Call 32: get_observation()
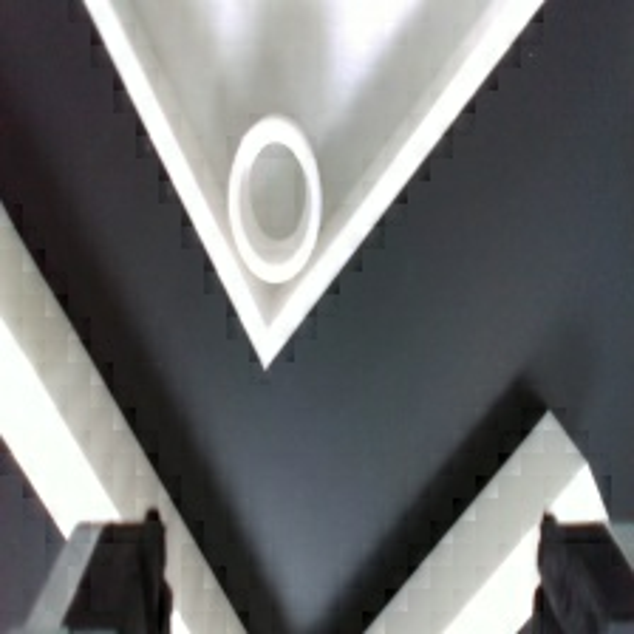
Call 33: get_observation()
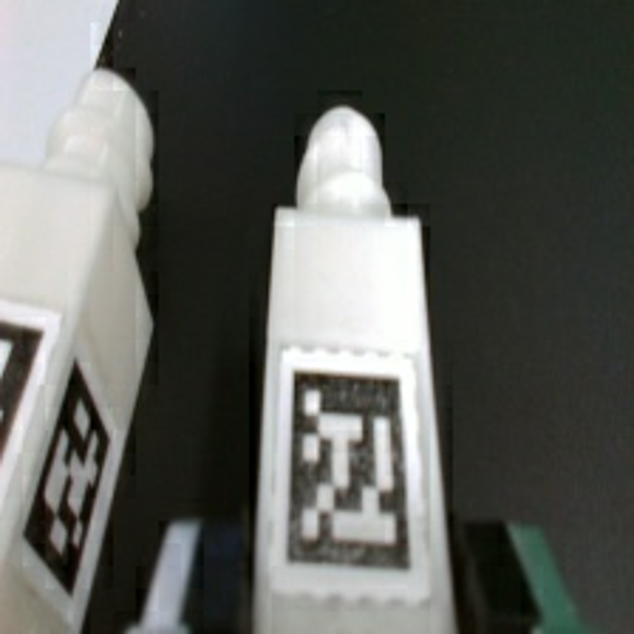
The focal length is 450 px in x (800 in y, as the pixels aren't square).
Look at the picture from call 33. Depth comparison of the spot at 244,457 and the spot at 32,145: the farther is the spot at 32,145.
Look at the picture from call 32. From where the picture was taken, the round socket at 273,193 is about 17.9 centimeters away.
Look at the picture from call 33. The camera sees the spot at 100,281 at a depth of 8.7 centimeters.
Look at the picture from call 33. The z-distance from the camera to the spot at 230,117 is 14.2 centimeters.
